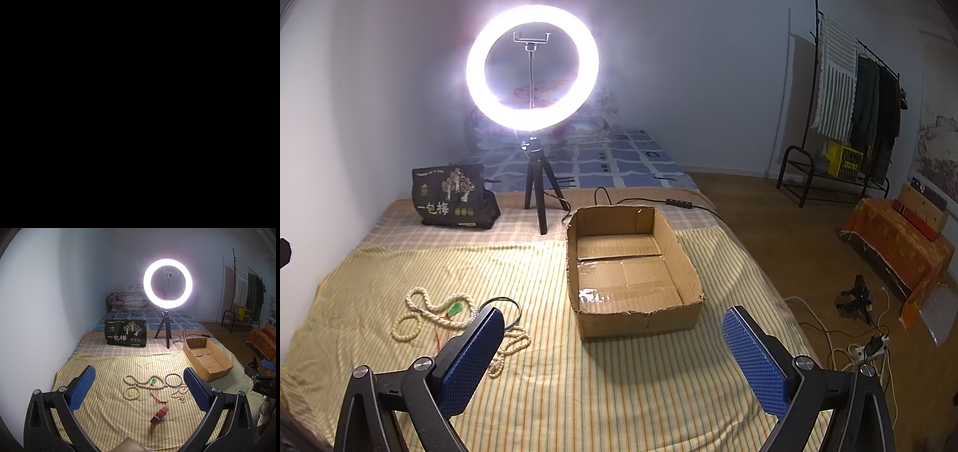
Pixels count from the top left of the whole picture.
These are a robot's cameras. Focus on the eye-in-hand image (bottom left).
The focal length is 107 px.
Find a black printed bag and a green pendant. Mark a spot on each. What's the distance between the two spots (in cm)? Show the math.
Black printed bag: pixel (125, 335), depth ~ 57.5 cm
Green pendant: pixel (153, 380), depth ~ 38.1 cm
Difference across the image ~ 21.9 cm
Depth difference = 57.5 - 38.1 = 19.4 cm
Straight-line distance = sqrt(difference across the image**2 + depth difference**2) = sqrt(21.9**2 + 19.4**2) = 29.3 cm
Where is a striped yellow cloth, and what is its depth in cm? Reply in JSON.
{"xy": [107, 409], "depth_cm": 27.2}
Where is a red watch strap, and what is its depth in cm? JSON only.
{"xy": [159, 415], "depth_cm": 21.7}
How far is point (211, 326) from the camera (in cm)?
166.6
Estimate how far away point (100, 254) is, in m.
0.831
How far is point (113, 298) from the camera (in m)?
1.180
